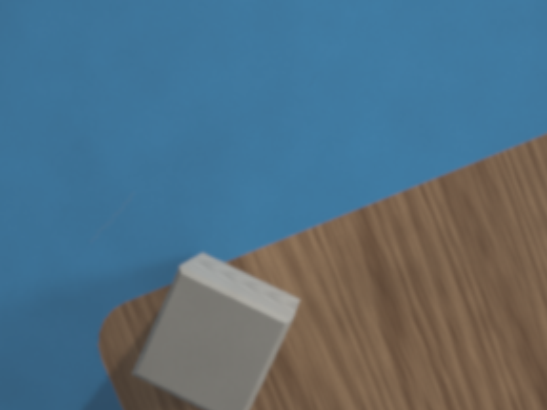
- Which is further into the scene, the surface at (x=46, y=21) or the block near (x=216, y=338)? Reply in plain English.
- The surface at (x=46, y=21), it's more distant.
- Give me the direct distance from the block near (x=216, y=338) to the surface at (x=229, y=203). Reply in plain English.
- Somewhere around 0.043 meters.
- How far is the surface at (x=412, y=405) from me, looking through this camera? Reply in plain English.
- The depth is 0.194 meters.
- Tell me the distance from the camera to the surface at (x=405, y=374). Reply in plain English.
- The depth is 0.194 meters.
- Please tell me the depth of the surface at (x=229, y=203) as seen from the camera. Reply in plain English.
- Approximately 0.197 meters.
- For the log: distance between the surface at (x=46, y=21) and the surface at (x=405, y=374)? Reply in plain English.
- 0.139 meters
